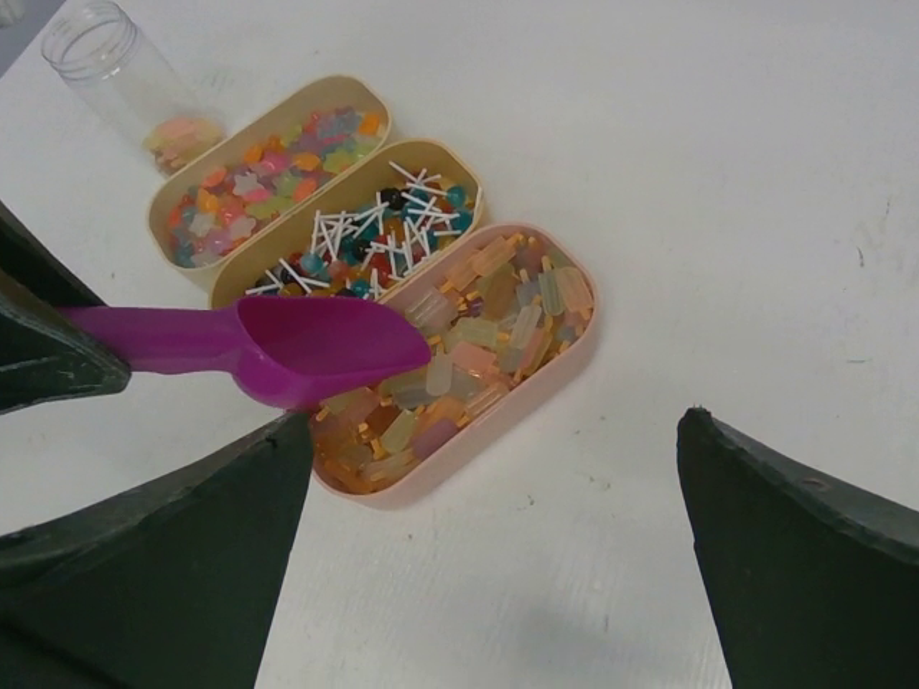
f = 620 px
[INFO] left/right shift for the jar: left 26.4 centimetres
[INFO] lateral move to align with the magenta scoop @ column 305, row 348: left 9.4 centimetres
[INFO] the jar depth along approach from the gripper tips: 33.5 centimetres
